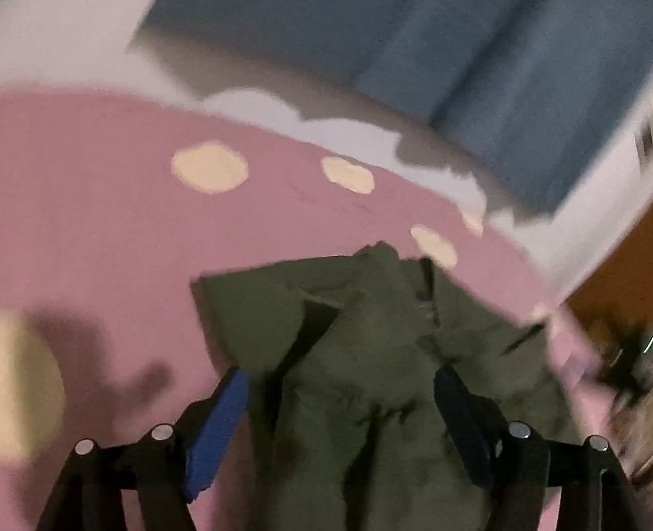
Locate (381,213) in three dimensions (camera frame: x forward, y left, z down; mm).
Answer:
(524, -97, -93)

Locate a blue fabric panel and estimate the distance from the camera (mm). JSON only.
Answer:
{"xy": [460, 49], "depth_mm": 553}

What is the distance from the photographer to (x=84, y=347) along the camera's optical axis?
0.156 m

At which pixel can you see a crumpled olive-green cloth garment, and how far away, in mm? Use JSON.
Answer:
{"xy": [376, 379], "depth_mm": 239}

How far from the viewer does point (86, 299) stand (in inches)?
7.09

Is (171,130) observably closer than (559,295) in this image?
Yes

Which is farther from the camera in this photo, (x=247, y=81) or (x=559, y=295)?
(x=559, y=295)

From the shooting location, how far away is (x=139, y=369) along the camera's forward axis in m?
0.169

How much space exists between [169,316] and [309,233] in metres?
0.211

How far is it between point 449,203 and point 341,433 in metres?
0.701

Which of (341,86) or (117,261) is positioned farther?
(341,86)

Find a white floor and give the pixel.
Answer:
[608,192]

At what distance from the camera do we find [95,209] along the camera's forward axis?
24.0 centimetres

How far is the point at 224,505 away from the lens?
12.9cm

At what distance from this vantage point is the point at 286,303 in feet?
0.782

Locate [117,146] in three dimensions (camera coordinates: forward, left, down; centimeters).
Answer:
(31.4, 28.2, -16.7)

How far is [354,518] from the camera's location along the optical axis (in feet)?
0.481

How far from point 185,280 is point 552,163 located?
113.0 cm

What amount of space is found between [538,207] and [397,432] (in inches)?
44.82

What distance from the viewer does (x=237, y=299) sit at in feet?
0.722
